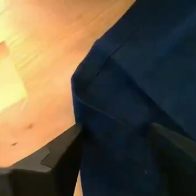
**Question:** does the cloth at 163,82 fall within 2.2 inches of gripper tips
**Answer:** Yes

